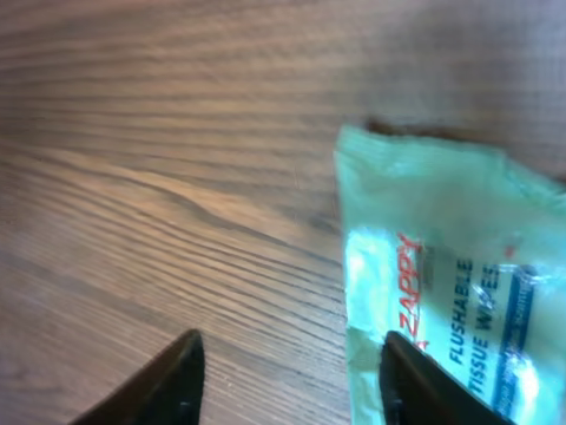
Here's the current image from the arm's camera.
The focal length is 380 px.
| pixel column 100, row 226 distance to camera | 19.5 cm |
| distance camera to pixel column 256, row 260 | 16.1 cm |
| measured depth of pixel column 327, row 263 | 14.7 cm |
